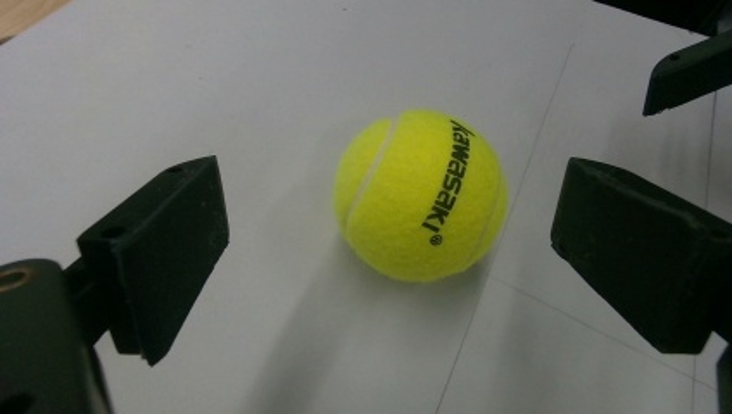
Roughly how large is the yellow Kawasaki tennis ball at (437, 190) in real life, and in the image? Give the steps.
Physical size ≈ 6.1 cm
Edge pixels: (339, 219), (501, 172)
Size in pixels = √((501 - 339)² + (219 - 172)²) = 169 px
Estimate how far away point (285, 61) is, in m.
0.229
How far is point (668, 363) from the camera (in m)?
0.160
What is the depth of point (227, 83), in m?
0.216
